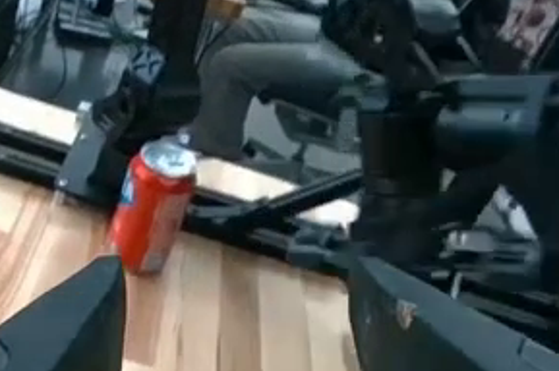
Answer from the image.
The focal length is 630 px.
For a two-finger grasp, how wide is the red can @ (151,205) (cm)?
6.2 cm
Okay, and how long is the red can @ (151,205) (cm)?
13.8 cm
